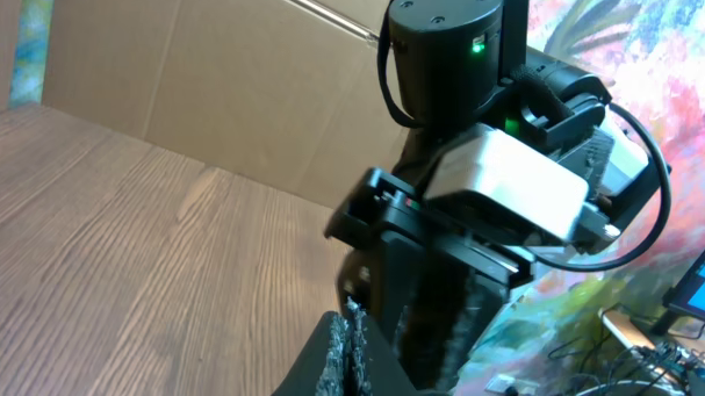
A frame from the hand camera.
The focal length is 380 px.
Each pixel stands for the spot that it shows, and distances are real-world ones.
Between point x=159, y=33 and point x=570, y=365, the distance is 1.830 metres.
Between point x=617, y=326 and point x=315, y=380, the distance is 1.615 metres.
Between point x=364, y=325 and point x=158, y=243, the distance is 0.648 metres.
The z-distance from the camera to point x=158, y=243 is 0.638 metres.
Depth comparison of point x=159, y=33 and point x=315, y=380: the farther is point x=159, y=33.
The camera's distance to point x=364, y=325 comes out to 0.083 metres.
